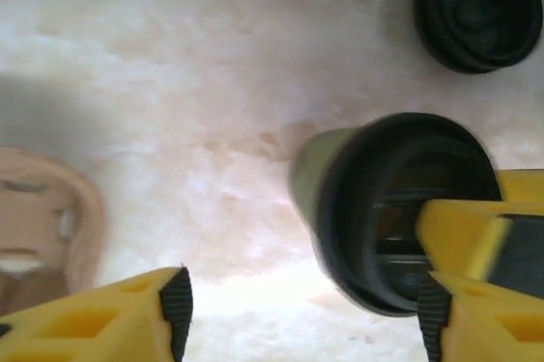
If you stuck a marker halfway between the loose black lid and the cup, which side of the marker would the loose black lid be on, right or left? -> Right
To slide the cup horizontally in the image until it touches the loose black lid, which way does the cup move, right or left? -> Right
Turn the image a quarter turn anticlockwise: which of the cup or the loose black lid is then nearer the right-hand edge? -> The cup
